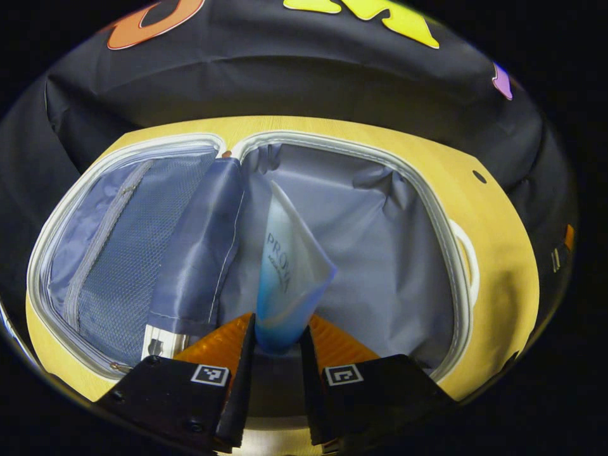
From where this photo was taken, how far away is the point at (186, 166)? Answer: 7.0 inches
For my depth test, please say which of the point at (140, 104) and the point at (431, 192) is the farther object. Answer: the point at (140, 104)
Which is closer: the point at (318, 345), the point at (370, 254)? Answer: the point at (318, 345)
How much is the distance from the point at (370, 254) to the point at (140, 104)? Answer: 21.4 inches
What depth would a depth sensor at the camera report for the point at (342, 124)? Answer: 14.8 inches
